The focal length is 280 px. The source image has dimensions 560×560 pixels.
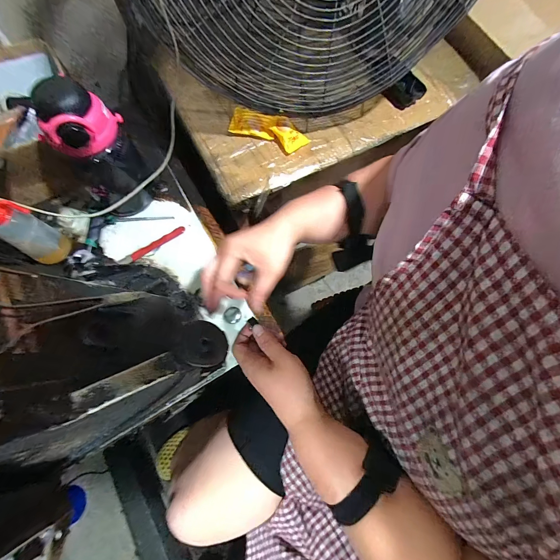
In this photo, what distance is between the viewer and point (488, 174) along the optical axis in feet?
0.645

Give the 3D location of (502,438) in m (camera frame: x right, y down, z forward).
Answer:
(0.143, 0.101, 0.177)

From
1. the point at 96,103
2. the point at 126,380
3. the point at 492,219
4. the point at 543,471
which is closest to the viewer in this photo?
the point at 543,471

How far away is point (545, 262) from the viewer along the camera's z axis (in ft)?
0.530

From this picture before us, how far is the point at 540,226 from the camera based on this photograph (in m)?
0.164

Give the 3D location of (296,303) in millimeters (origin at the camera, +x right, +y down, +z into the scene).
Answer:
(72, 96, 1154)

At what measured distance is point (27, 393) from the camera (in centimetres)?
18.3

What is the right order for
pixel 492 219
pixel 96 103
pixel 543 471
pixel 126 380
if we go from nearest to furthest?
1. pixel 543 471
2. pixel 492 219
3. pixel 126 380
4. pixel 96 103

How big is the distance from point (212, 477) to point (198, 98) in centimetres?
61.8

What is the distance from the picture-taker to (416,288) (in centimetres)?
23.1

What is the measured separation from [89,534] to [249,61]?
51.68 inches

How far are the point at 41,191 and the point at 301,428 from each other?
1.740 ft

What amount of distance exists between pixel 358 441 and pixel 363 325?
0.139 meters

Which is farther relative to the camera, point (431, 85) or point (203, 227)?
point (431, 85)

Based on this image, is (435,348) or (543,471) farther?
(435,348)

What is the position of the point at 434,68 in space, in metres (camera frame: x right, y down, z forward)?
(0.311, -0.426, 0.550)

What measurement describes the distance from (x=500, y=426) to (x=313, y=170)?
1.369 feet

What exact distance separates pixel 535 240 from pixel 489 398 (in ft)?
0.345

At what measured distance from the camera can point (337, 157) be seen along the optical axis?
482 millimetres

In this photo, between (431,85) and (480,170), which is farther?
(431,85)

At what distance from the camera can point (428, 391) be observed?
22.8cm

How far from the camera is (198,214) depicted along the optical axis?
19.14 inches

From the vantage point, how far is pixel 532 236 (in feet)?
0.553
